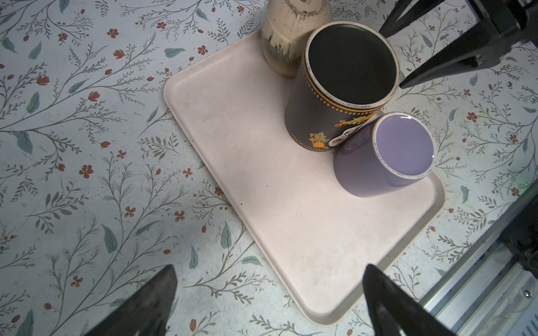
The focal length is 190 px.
Which side of the frame should the arm head for if it wants to touch the purple mug at (385, 158): left or right?
right
Which way should the camera turn, left or right, for the purple mug at (385, 158) to leave the frame before whatever is at the centre of the current view does?
left
Sliding a ruler held flat across the picture from its top edge downward, which of the purple mug at (385, 158) or the black ceramic mug at (339, 61) does the ruler reach first?
the black ceramic mug
